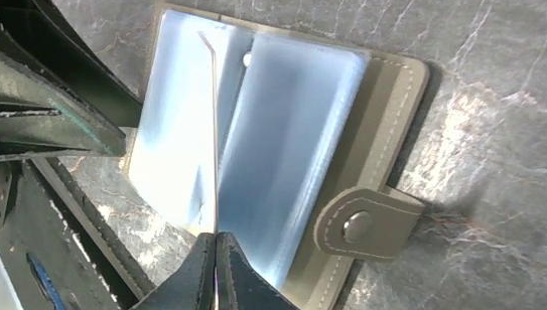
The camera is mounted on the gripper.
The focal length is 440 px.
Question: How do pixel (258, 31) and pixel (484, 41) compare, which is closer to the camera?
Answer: pixel (484, 41)

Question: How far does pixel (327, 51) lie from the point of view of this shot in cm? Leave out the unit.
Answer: 15.3

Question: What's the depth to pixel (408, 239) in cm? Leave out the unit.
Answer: 14.8

